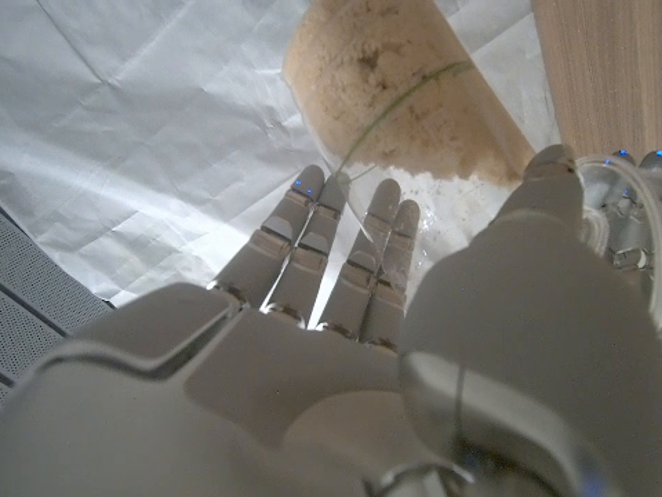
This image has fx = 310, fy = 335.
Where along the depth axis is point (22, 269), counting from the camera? 1.138 m.
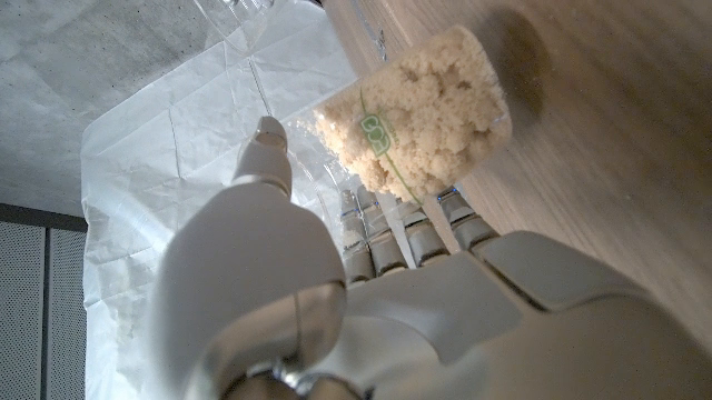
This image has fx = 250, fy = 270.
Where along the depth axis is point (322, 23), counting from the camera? 0.740 m.
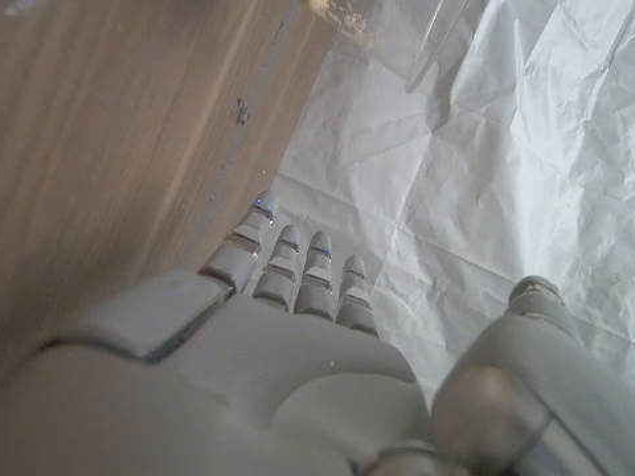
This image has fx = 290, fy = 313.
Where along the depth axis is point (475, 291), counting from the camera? 0.546 m.
